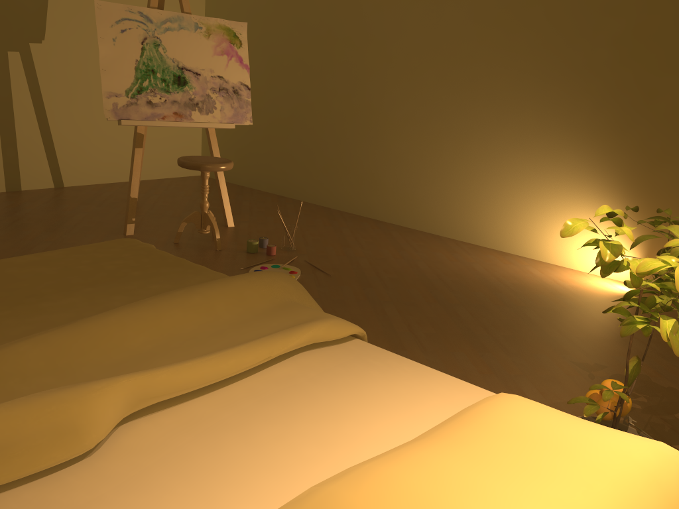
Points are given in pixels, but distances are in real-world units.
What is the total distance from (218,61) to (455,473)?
148 inches

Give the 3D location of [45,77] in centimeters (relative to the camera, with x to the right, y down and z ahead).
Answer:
(-239, -143, 477)

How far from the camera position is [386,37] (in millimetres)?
4662

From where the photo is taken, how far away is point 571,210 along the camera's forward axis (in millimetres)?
4032

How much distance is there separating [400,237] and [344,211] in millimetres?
860

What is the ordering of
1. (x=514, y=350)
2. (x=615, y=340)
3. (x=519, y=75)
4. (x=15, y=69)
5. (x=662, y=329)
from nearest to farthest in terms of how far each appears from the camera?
(x=662, y=329)
(x=514, y=350)
(x=615, y=340)
(x=519, y=75)
(x=15, y=69)

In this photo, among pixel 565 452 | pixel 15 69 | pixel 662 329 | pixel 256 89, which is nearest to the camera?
pixel 565 452

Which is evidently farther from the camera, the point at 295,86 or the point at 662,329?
the point at 295,86

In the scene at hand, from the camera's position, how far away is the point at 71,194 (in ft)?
16.0

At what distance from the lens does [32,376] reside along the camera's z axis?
1254mm

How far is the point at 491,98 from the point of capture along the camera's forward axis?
4234 millimetres

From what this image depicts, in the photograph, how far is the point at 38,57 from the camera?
4693mm

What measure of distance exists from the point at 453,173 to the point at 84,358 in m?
3.59

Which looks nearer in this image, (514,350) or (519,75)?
(514,350)

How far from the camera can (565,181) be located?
4020 mm

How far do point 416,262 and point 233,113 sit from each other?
1683 millimetres

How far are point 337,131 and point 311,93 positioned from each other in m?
0.43

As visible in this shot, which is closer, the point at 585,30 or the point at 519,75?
the point at 585,30

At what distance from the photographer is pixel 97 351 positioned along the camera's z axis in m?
1.37

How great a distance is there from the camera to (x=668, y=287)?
50.3 inches

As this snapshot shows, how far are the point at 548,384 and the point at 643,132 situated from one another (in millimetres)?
2112

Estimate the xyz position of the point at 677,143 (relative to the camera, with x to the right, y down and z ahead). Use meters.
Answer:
(2.06, -0.68, 3.58)

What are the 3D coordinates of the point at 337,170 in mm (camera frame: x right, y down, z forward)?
(-20, -739, 5182)
